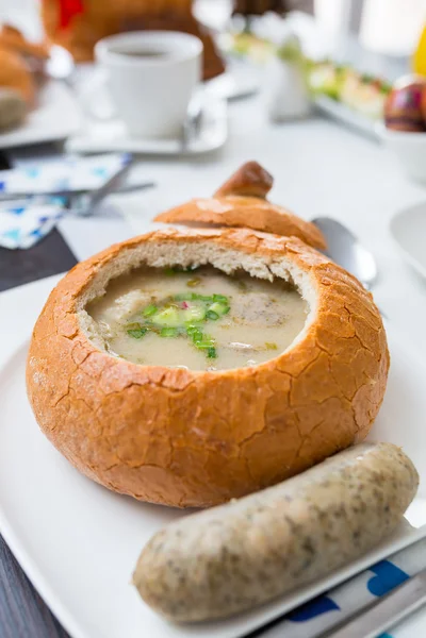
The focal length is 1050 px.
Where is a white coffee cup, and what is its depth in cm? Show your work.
Location: (151, 79)
Edges: (142, 31), (162, 136)
Size in the image = √((162 - 142)² + (136 - 31)²) = 107 px
True size ≈ 8.7 cm
Depth = focal length × true size / size in the image = 1050 × 8.7 / 107 = 85.4 cm
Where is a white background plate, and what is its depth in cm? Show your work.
Location: (153, 147)
Edges: (66, 145), (226, 128)
Size in the image = √((226 - 66)² + (145 - 128)²) = 161 px
True size ≈ 13.4 cm
Depth = focal length × true size / size in the image = 1050 × 13.4 / 161 = 87.4 cm
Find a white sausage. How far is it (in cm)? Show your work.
Location: (277, 535)
Edges: (143, 597), (415, 473)
Size in the image = √((415 - 143)² + (597 - 473)²) = 299 px
True size ≈ 12.0 cm
Depth = focal length × true size / size in the image = 1050 × 12.0 / 299 = 42.1 cm
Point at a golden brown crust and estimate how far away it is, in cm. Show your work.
Location: (222, 404)
Edges: (36, 414), (388, 366)
Size in the image = √((388 - 36)² + (414 - 366)²) = 355 px
True size ≈ 15.6 cm
Depth = focal length × true size / size in the image = 1050 × 15.6 / 355 = 46.1 cm
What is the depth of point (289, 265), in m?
0.52
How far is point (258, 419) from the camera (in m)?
0.45
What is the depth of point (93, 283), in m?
0.53
